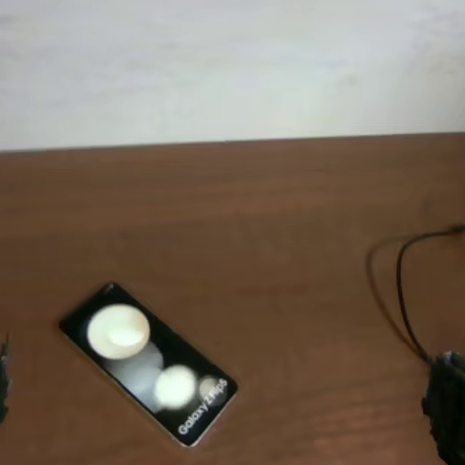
| the phone estimated length | 16.4 centimetres |
| object width the phone | 6.8 centimetres |
